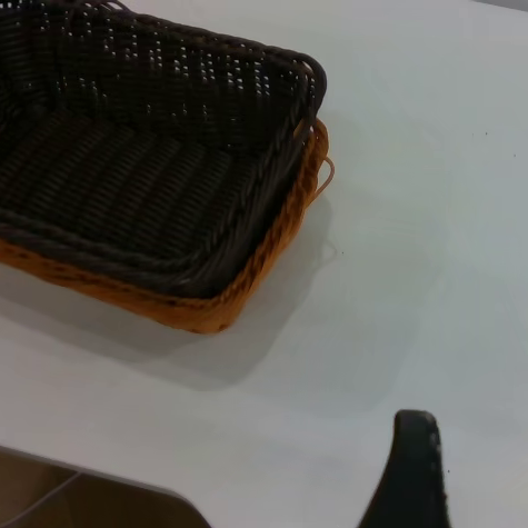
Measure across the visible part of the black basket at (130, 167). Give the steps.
Real size ≈ 21.0 cm
Edges: (104, 300), (182, 26)
Size in pixels = √((182 - 104)² + (300 - 26)²) = 285 px
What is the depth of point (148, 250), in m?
0.51
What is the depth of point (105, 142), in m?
0.57
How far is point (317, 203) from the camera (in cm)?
59.4
